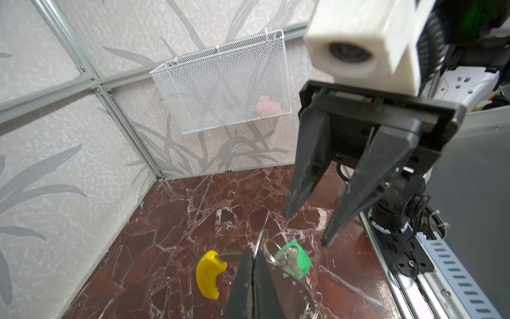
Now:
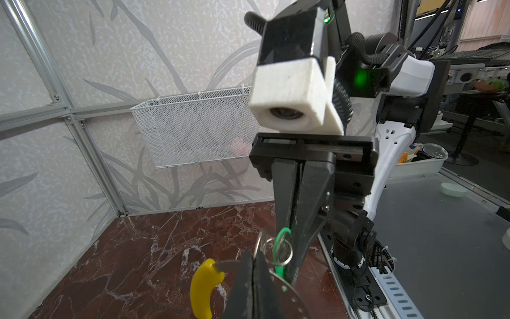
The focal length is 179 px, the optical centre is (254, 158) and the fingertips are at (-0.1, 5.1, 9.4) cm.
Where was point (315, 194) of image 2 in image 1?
[381, 167]
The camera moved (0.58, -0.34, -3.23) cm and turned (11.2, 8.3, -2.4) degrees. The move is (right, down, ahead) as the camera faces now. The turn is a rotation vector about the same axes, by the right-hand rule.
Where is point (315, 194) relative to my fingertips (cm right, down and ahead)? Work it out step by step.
Same point in image 1: (381, 167)
Lens distortion: small
Corrected for the turn = (381, 167) rotated by (-11.2, -8.3, 2.4) degrees = (347, 205)
Parallax in x = 347 - 315 = 32 px
Pixels from centre = 347 - 254 = 93 px
Depth = (focal length * move right - pixels from centre * move ahead) / parallax = (179 * 0.58 - 93 * (-3.23)) / 32 = (103.82 - (-300.39)) / 32 = 404.21 / 32 = 12.6 cm
Right of the camera = (x - centre x) * depth / focal length = (315 - 254) * 12.6 / 179 = 4.3 cm
Down from the camera = (y - centre y) * depth / focal length = (194 - 158) * 12.6 / 179 = 2.5 cm
From the fingertips = (right, down, depth) - fingertips = (4.3, 2.5, 12.6) - (-0.1, 5.1, 9.4) = (4.4, -2.6, 3.2) cm
Between the fingers? no
